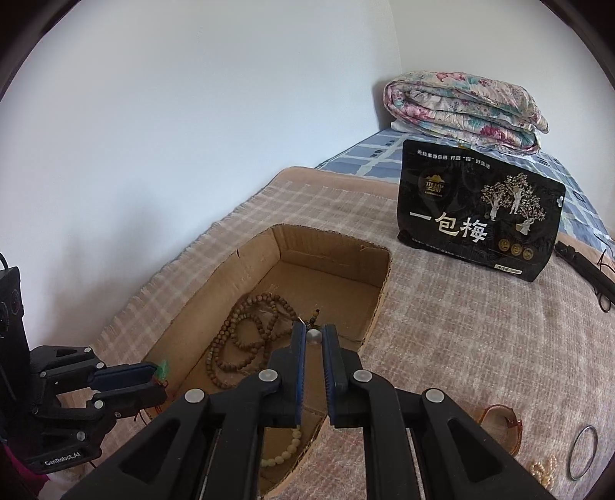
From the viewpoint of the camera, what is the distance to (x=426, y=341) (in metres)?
0.216

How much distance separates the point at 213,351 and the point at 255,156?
0.431m

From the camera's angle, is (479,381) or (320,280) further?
(320,280)

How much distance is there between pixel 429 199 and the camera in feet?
0.880

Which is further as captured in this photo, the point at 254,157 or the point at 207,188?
the point at 254,157

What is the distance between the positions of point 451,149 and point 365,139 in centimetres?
76.4

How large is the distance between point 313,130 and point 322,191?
0.274 metres

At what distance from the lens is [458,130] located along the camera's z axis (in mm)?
718

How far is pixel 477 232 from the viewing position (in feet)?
0.821

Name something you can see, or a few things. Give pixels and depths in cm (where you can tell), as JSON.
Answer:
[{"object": "brown cord bracelet", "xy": [499, 423]}, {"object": "brown bead necklace", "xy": [238, 338]}, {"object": "small silver ring", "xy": [313, 336]}, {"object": "green jade pendant", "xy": [163, 367], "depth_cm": 12.9}, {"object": "cardboard box", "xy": [246, 265], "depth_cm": 28.9}, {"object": "black snack bag", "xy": [476, 215], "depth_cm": 24.3}]

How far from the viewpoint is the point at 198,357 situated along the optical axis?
23.6 cm

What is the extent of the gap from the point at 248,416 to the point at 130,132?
1.414ft

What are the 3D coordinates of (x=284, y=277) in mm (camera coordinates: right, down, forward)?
(-33, 13, 309)

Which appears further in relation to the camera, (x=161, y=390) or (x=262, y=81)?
(x=262, y=81)

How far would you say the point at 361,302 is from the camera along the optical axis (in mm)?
261

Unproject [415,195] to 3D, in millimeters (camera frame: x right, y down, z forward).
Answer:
(137, -93, 276)

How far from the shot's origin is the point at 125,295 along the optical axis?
1.121 ft

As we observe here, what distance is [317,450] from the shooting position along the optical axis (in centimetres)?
16.0
